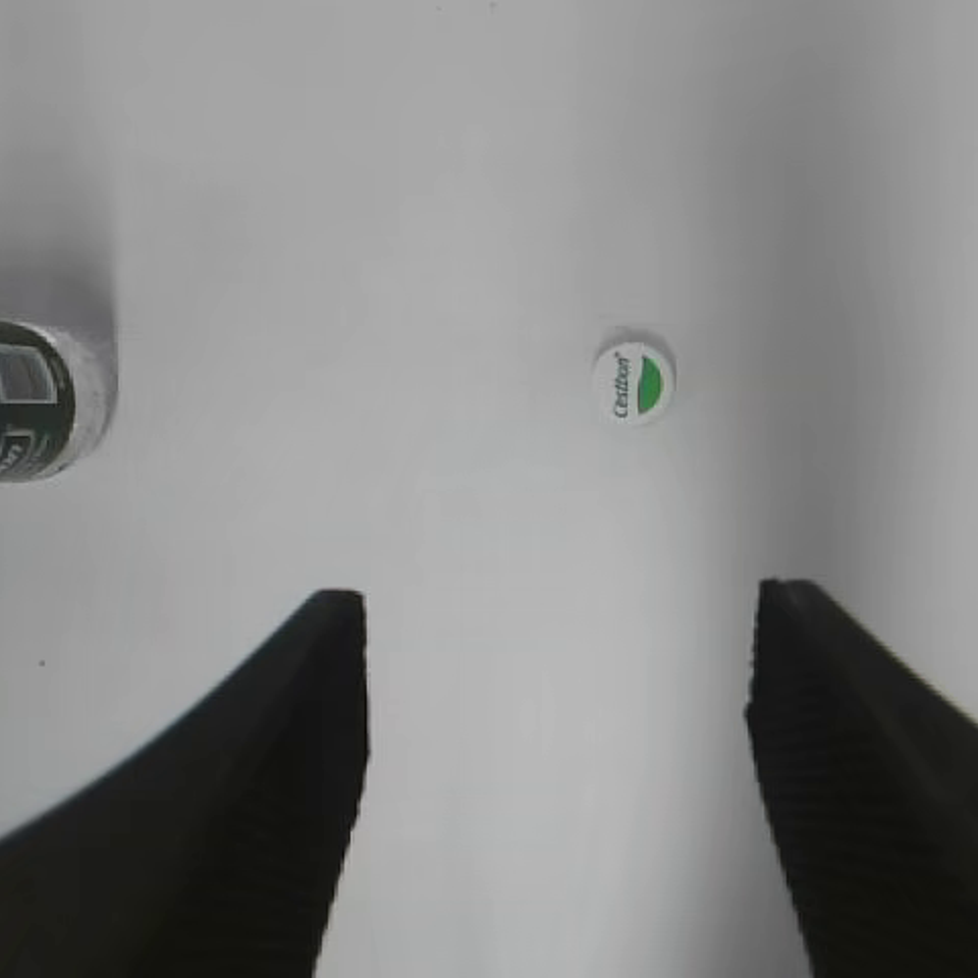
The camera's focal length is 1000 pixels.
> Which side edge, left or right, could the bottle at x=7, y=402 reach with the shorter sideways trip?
left
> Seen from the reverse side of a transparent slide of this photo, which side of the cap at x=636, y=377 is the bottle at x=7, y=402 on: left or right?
right
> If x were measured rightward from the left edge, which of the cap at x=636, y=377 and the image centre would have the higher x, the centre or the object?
the object
